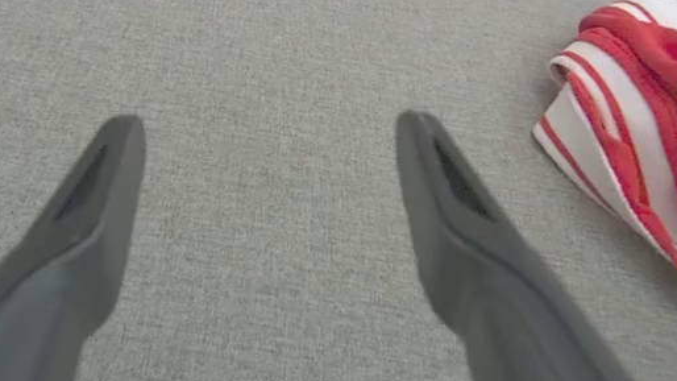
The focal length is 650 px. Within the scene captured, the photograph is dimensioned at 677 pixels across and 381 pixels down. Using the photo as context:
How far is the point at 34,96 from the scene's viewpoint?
0.22 m

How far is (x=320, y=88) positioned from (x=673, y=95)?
0.428 feet

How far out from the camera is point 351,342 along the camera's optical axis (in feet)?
0.65

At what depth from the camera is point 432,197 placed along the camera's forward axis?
0.09 meters

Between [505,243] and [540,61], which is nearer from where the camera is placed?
[505,243]

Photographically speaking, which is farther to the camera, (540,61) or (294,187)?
(540,61)

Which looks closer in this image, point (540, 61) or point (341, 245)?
point (341, 245)

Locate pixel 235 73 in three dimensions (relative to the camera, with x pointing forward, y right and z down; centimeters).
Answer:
(25.7, -4.2, -4.8)

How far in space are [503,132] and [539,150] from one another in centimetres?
1.5

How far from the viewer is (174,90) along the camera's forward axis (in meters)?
0.24

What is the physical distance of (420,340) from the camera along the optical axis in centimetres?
20.6

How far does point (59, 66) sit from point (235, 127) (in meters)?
0.07

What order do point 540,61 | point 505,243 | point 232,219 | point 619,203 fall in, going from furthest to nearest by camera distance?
point 540,61, point 619,203, point 232,219, point 505,243

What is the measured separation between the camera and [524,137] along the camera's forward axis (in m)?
0.28

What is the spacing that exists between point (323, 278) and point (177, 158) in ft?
0.21

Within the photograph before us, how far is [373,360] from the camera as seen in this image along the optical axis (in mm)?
198

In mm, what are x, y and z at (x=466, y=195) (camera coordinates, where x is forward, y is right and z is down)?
(92, 17, 0)

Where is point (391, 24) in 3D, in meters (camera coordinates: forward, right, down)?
(0.310, 0.026, -0.081)

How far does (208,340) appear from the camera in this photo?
187mm

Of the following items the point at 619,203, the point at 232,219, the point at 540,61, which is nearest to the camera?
the point at 232,219

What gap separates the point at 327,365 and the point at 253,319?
0.02 meters

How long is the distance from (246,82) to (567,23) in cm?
19.4

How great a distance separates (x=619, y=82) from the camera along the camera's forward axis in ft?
0.86
